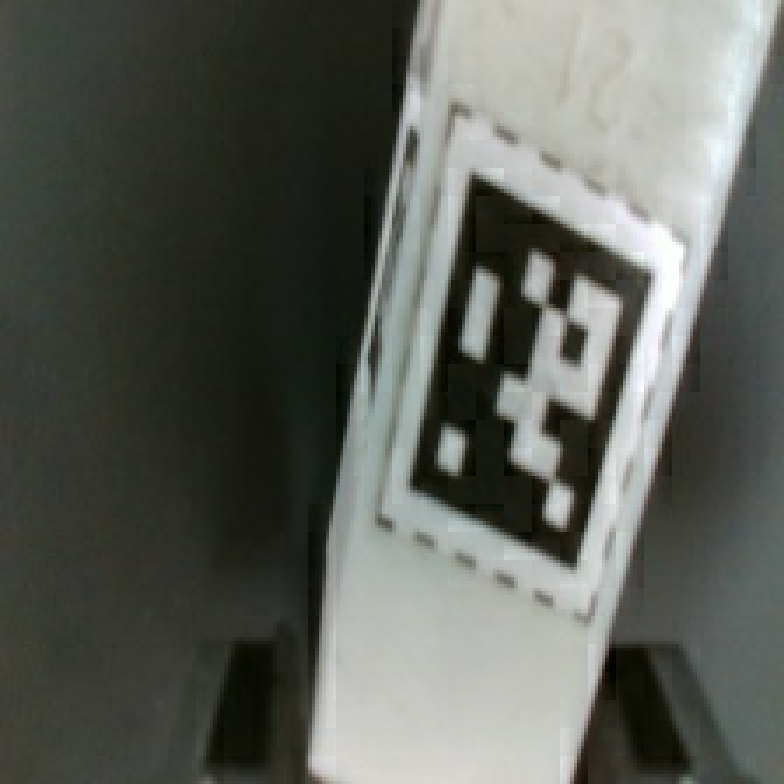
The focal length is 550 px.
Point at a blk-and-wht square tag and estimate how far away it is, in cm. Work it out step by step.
Location: (544, 306)
Endpoints: (411, 341), (651, 393)
Apparent size = sqrt((651 - 411)**2 + (393 - 341)**2) = 246 px
Actual size ~ 2.8 cm
Distance from the camera = focal length * actual size / apparent size = 550 * 2.8 / 246 = 6.3 cm
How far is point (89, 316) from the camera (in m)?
0.084
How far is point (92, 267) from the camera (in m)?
0.083
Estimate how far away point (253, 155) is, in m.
0.082
